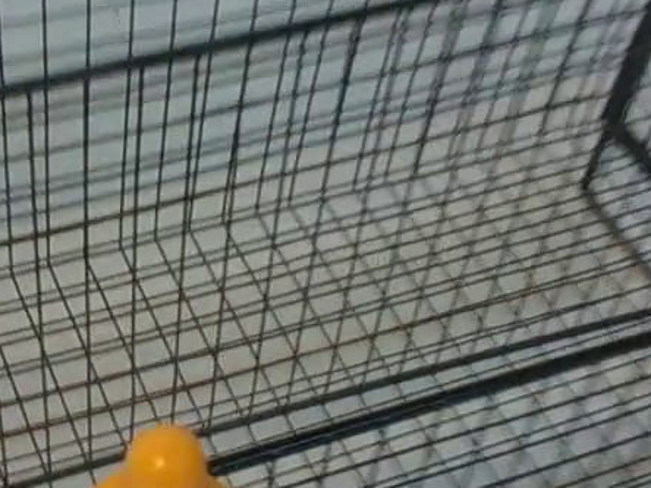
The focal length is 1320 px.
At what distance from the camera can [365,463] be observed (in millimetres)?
466

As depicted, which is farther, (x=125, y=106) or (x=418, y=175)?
(x=418, y=175)

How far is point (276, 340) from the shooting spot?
19.90 inches

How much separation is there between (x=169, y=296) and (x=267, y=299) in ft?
0.125

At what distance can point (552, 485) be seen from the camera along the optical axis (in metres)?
0.490

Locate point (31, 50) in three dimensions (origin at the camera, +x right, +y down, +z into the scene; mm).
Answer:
(-95, -63, 421)

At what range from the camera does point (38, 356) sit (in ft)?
1.565

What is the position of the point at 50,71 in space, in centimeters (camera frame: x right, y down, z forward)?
(-9.1, -5.8, 43.3)

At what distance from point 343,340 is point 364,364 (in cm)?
1.2

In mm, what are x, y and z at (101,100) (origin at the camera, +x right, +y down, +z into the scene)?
(-78, -51, 458)

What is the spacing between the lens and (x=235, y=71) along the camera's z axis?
1.568 ft

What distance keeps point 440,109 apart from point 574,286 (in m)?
0.092

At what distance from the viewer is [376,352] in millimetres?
511

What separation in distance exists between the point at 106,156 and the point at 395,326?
131 mm

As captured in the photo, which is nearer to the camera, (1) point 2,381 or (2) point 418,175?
(1) point 2,381

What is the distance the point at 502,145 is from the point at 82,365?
231mm

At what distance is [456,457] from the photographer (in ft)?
1.583

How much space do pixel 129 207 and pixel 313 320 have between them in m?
0.087

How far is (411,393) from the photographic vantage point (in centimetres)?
50.3

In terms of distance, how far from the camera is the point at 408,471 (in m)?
0.476
